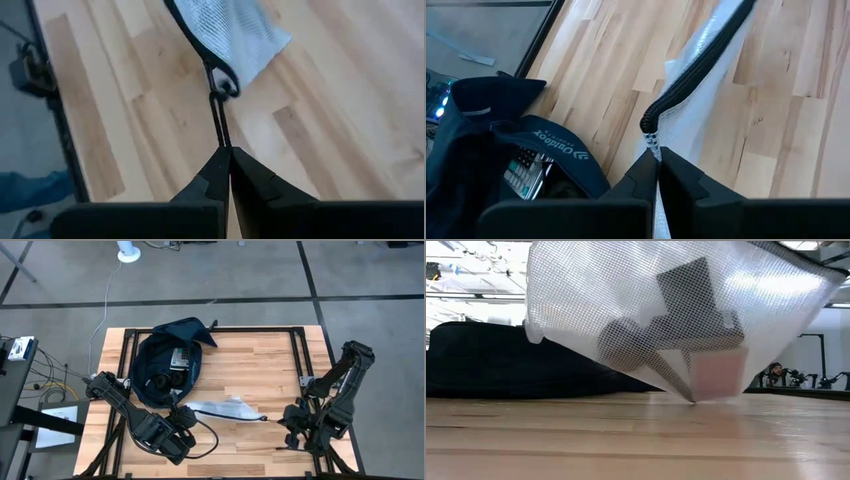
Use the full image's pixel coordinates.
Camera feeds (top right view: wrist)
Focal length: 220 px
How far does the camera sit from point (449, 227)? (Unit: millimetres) ~405 millimetres.
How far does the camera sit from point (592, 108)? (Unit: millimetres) ~451 millimetres.
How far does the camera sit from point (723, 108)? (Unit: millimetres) ~353 millimetres.
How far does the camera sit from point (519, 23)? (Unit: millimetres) ~2422 millimetres.
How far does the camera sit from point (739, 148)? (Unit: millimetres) ~325 millimetres.
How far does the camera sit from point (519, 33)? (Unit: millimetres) ~2358 millimetres.
